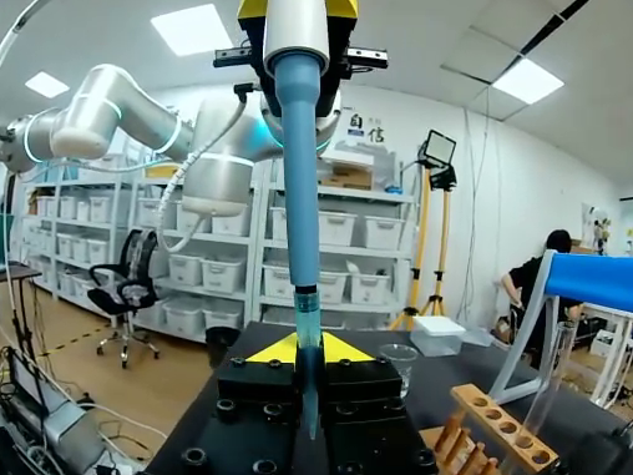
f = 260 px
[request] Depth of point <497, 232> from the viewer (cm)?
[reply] 240.3 centimetres
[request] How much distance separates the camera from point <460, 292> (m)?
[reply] 2.357 metres
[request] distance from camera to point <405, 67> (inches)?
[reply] 77.8 inches
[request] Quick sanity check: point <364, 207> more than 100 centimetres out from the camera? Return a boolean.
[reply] true
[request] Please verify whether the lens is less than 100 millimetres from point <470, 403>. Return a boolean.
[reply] false
